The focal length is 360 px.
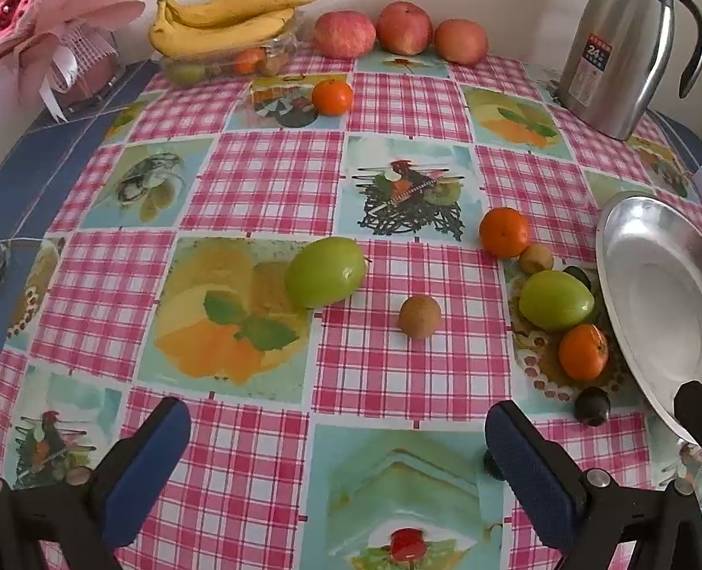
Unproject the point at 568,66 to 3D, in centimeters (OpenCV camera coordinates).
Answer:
(28.5, -28.4, 33.3)

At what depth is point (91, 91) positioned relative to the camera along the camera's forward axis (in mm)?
365

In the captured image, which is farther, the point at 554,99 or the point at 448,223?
the point at 554,99

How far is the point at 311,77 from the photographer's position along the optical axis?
36.2 centimetres

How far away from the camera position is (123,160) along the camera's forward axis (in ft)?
0.990

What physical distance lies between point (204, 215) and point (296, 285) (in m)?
0.116

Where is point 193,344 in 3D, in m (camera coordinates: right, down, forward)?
(-0.101, 0.038, 0.210)

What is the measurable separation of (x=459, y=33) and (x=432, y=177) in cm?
25.1

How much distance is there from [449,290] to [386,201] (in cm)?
8.6

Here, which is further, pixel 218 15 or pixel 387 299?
pixel 218 15

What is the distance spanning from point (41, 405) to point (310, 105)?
366mm

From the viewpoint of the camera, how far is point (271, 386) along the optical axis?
0.651ft

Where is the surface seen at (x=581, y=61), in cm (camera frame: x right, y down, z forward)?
(28.4, -27.4, 30.2)

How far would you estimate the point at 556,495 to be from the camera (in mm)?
61

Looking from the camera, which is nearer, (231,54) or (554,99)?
(231,54)

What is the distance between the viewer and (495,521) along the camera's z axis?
15.7 cm

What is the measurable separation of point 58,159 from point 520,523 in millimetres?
580

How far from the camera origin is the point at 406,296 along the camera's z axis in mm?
229

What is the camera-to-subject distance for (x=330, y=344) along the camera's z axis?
0.698 ft

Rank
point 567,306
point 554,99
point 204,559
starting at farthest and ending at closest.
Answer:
point 554,99 → point 567,306 → point 204,559

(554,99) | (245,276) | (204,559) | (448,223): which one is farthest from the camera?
(554,99)

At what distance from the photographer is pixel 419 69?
0.376m

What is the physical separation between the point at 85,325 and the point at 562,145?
0.477m
